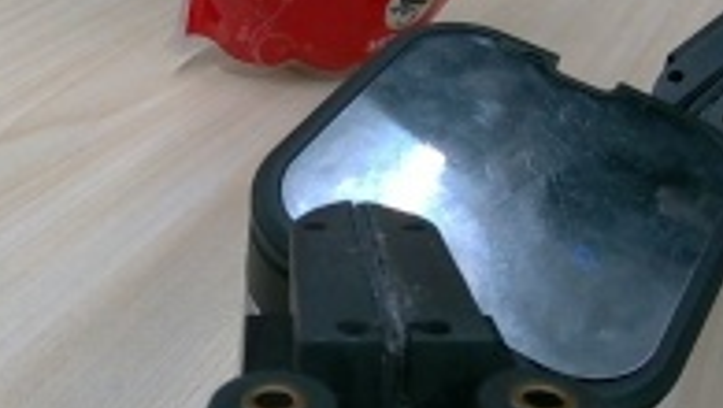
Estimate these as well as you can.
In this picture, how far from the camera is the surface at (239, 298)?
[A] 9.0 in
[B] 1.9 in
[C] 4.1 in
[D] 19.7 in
A
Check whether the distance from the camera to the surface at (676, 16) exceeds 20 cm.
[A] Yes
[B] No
A
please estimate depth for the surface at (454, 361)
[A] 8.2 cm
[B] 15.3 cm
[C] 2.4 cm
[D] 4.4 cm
A
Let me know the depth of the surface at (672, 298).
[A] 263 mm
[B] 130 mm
B
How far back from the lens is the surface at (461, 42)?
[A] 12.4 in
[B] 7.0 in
B
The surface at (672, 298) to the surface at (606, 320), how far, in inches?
0.6 in
